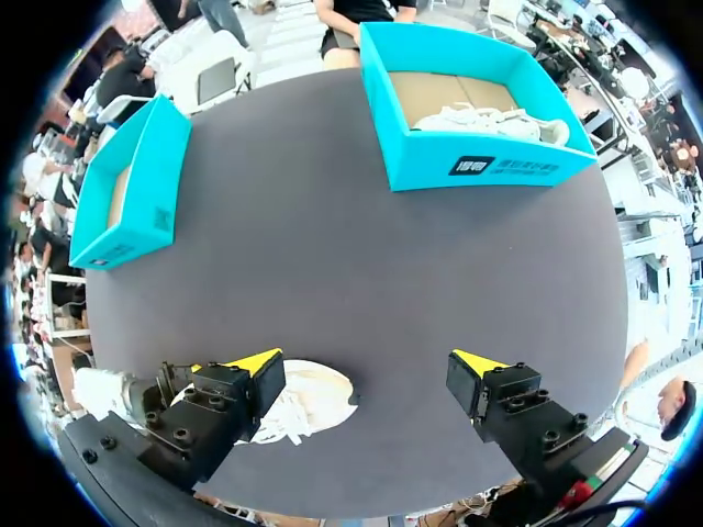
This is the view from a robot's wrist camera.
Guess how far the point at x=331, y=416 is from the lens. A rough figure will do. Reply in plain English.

The camera sees the point at x=331, y=416 at a depth of 24 centimetres.

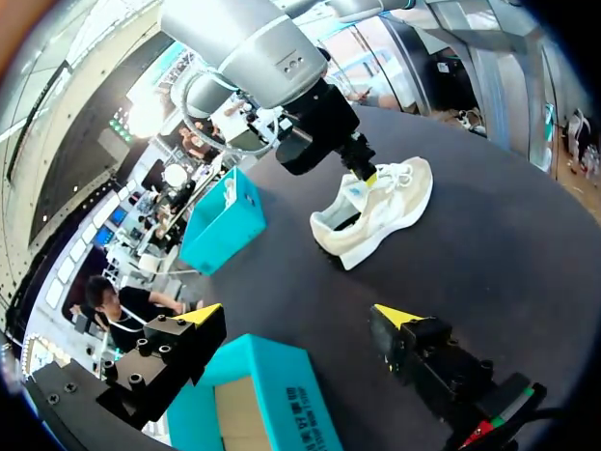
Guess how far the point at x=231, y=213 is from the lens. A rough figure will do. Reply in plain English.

The camera sees the point at x=231, y=213 at a depth of 58 centimetres.

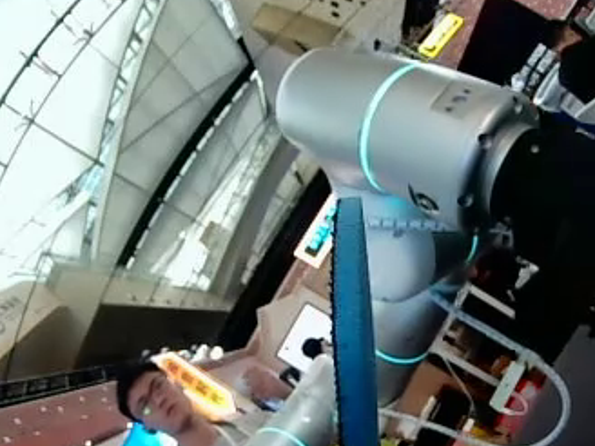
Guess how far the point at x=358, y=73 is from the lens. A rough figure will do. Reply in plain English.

The camera sees the point at x=358, y=73 at a depth of 23 centimetres.

